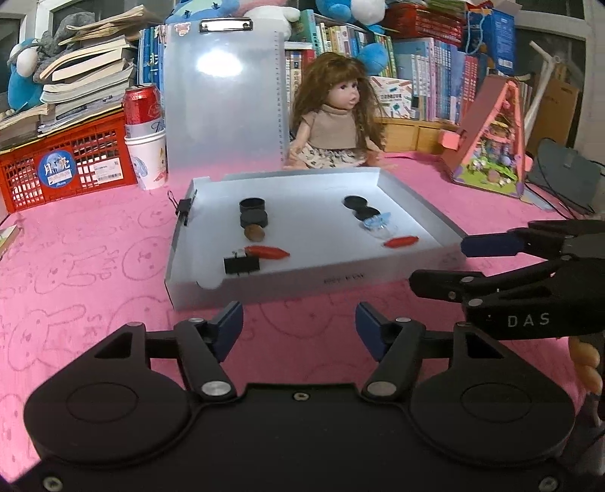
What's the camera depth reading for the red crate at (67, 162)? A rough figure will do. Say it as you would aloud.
Four hundred five millimetres.
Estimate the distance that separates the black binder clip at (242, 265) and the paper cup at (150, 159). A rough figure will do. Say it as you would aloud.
Three hundred two millimetres.
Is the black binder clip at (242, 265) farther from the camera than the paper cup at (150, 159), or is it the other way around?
The paper cup.
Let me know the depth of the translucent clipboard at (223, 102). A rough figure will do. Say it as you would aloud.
Four hundred fifty-one millimetres.
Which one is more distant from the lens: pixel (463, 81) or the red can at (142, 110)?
Pixel (463, 81).
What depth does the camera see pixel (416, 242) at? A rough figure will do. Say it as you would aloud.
Three hundred twenty millimetres.
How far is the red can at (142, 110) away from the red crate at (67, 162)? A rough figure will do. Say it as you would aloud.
Two hundred twenty-four millimetres.
